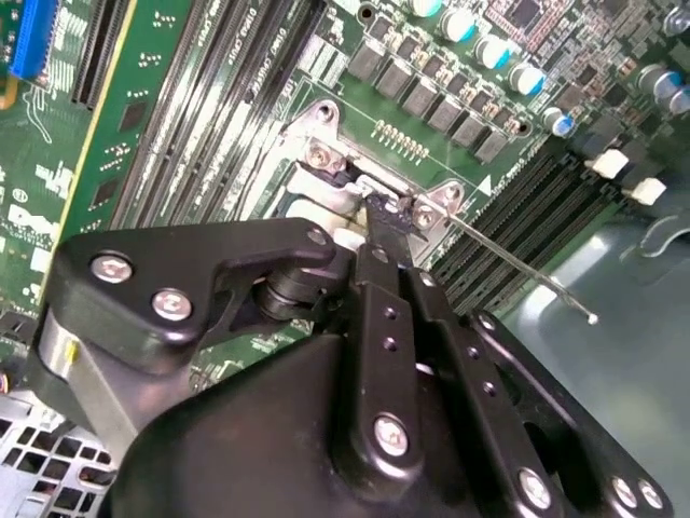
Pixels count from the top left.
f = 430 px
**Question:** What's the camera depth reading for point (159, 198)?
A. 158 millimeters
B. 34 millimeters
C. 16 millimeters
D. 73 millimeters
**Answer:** A

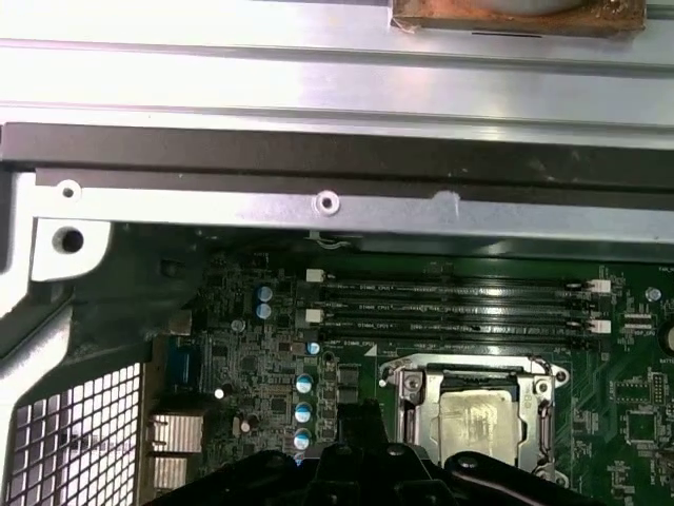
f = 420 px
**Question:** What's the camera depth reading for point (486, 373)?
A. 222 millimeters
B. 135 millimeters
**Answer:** A

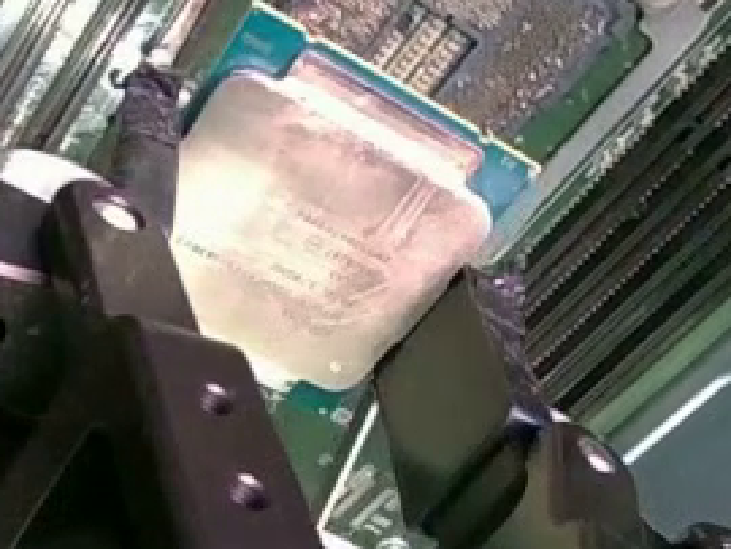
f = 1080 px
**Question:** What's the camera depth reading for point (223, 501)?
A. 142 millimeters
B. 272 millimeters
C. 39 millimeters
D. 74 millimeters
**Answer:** D

